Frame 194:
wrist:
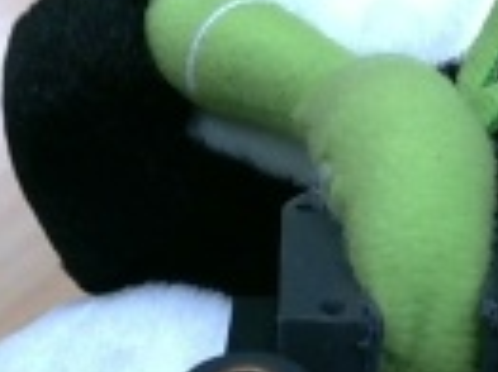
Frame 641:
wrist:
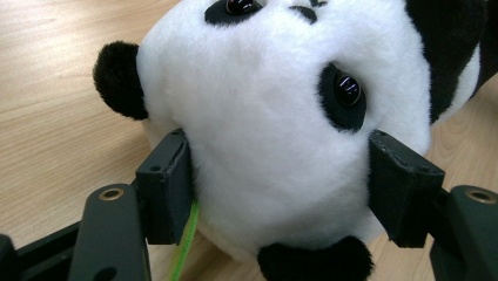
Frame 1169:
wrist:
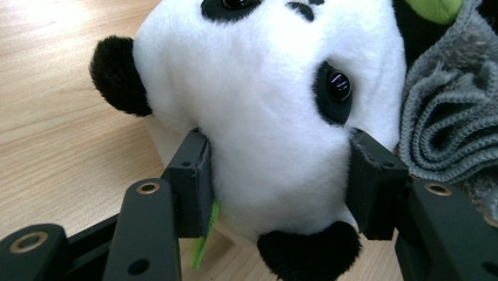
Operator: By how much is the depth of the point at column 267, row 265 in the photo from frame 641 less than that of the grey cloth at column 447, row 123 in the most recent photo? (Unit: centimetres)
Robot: 3.0 centimeters.
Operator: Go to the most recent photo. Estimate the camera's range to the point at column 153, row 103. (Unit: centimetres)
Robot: 9.9 centimeters.
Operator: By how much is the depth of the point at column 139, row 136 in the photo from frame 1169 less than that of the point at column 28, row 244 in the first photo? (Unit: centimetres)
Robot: 15.7 centimeters.
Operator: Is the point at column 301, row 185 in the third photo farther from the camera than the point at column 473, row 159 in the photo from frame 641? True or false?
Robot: False.
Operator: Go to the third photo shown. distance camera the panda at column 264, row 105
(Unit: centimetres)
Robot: 7.8 centimeters.
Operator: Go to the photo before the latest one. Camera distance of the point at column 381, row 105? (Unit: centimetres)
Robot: 8.1 centimeters.
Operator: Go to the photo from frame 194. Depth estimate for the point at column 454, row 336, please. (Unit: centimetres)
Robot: 8.2 centimeters.
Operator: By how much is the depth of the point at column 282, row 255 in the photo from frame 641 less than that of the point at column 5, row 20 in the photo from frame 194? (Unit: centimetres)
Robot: 30.0 centimeters.
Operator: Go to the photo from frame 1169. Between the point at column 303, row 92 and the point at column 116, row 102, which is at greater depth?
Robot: The point at column 116, row 102.
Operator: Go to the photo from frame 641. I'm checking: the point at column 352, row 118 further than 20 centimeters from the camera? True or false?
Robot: False.
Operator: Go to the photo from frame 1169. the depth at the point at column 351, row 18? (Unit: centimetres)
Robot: 8.4 centimeters.
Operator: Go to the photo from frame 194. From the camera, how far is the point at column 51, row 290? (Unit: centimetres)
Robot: 29.4 centimeters.
